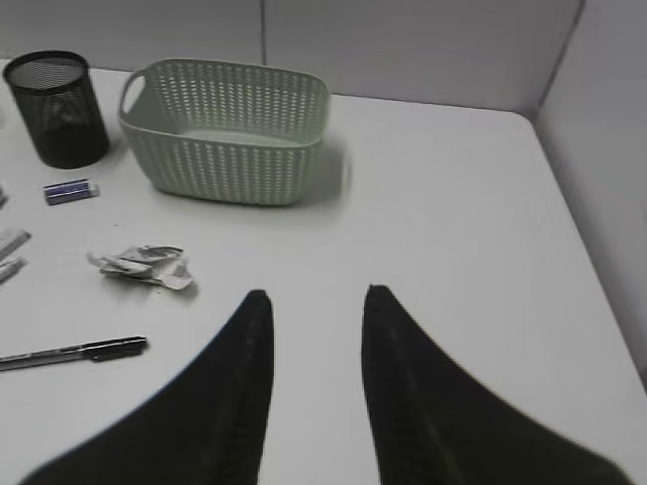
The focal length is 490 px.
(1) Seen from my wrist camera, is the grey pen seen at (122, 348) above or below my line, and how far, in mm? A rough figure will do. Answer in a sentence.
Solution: Go 181 millimetres down.
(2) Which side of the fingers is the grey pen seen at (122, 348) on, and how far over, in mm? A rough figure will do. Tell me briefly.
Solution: From here, 154 millimetres left.
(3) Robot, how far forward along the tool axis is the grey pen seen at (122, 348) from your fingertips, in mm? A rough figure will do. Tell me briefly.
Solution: 225 millimetres from the fingertips.
